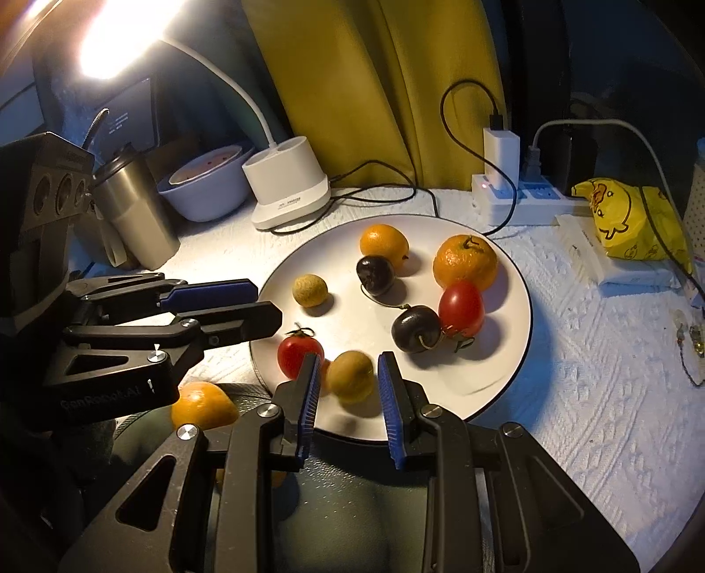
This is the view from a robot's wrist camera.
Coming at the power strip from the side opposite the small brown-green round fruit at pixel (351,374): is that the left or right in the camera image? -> right
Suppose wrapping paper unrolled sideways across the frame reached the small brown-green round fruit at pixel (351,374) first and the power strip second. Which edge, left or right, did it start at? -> left
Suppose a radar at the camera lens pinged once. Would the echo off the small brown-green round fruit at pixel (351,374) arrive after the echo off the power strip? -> no
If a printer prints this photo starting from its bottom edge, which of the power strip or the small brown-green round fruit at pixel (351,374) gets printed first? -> the small brown-green round fruit
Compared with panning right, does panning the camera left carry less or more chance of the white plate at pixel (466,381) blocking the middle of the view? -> less
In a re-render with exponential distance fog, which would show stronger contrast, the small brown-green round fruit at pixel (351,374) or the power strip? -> the small brown-green round fruit
